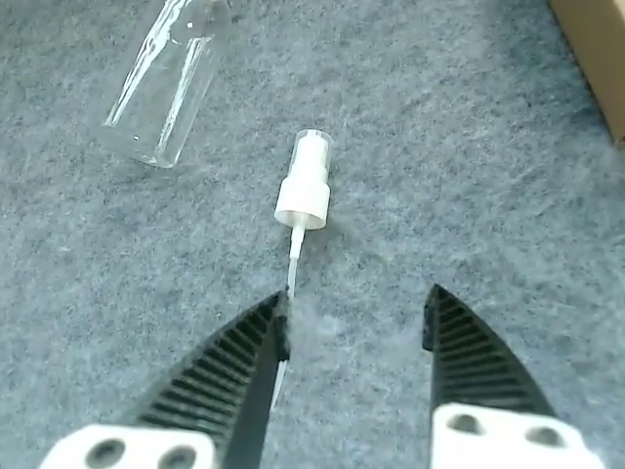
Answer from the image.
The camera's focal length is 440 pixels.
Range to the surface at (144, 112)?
24.7cm.
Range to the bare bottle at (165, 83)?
24.8cm.
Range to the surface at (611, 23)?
15.0cm.
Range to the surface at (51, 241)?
24.3cm.
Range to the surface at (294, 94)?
22.2cm.
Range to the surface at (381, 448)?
17.1cm.
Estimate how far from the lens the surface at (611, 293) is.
16.3cm.
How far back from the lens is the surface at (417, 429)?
16.9cm.
